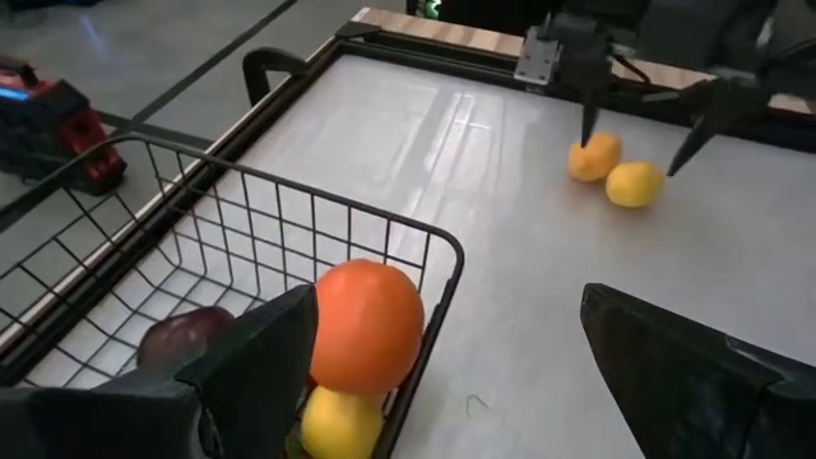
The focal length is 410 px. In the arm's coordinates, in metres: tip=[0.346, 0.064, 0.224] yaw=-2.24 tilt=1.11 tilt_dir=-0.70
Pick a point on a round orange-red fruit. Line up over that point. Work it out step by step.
Round orange-red fruit: at (370, 301)
Spot straight below the gripper: below the picture
Error right in the picture ≈ -0.027 m
Error up in the picture ≈ 0.063 m
Picture right, in the arm's axes = (cos(yaw), sin(yaw)) = (cos(-2.24), sin(-2.24)) = (-0.620, -0.784)
Picture up, in the arm's axes = (-sin(yaw), cos(yaw)) = (0.784, -0.620)
Move = error right * picture right + error up * picture up = -0.027 * (-0.620, -0.784) + 0.063 * (0.784, -0.620) = (0.066, -0.018) m
New position = tip + move = (0.346, 0.064) + (0.066, -0.018) = (0.412, 0.046) m
Distance to move = sqrt(0.066^2 + (-0.018)^2) = 0.068 m
Already lined up (within 0.02 m)? 0.068 >= 0.02, so no
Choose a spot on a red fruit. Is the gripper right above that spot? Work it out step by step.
Red fruit: at (185, 330)
Spot straight below the gripper: below the picture
Error right in the picture ≈ -0.150 m
Error up in the picture ≈ 0.077 m
Picture right, in the arm's axes = (cos(yaw), sin(yaw)) = (cos(-2.24), sin(-2.24)) = (-0.620, -0.784)
Picture up, in the arm's axes = (-sin(yaw), cos(yaw)) = (0.784, -0.620)
Move = error right * picture right + error up * picture up = -0.150 * (-0.620, -0.784) + 0.077 * (0.784, -0.620) = (0.153, 0.070) m
New position = tip + move = (0.346, 0.064) + (0.153, 0.070) = (0.499, 0.134) m
Distance to move = sqrt(0.153^2 + 0.070^2) = 0.168 m
Lined up (within 0.02 m)? 0.168 >= 0.02, so no
